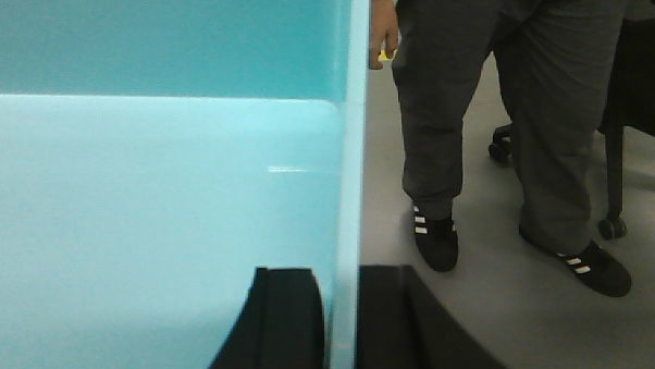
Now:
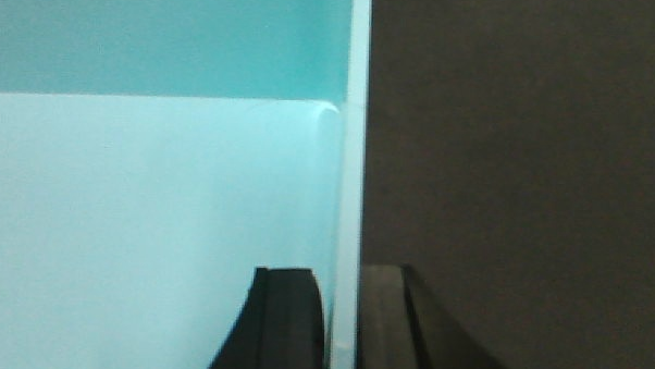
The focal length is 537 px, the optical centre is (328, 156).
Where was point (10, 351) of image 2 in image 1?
[17, 305]
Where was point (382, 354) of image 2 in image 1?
on the gripper
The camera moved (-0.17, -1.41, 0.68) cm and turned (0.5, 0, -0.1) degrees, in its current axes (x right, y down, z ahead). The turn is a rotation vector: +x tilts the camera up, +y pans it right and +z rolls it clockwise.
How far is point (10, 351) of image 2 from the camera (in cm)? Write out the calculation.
In image 1: (17, 305)
Lens distortion: small
Without the rotation = (17, 305) rotated by (-0.5, 0, 0.1) degrees = (16, 310)
Disparity in y = 310 - 351 = -41 px
Pixels from centre = 310 - 156 = 154 px
Depth = (focal length * move down - pixels from centre * move ahead) / disparity = (537 * (-1.41) - 154 * 0.68) / (-41) = (-757.17 - 104.72) / (-41) = -861.89 / (-41) = 21.0 cm
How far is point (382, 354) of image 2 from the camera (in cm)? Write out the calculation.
In image 1: it moves with the camera, so can't triangulate
Depth by eye: about 8.3 cm
